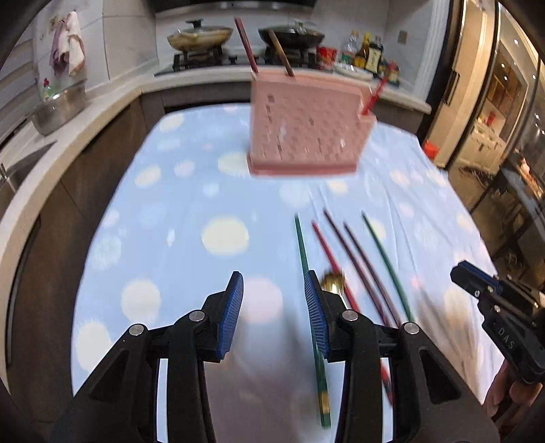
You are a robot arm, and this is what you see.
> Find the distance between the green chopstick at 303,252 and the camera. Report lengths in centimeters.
Approximately 22.7 centimeters.
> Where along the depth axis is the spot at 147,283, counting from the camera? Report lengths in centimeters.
Approximately 18.6 centimeters.
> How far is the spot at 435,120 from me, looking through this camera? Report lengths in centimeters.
Approximately 79.7 centimeters.
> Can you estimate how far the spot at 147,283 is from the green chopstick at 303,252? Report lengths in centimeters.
Approximately 17.3 centimeters.
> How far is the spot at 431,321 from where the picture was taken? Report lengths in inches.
Approximately 7.0 inches.
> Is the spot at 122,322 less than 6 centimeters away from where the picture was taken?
Nope.
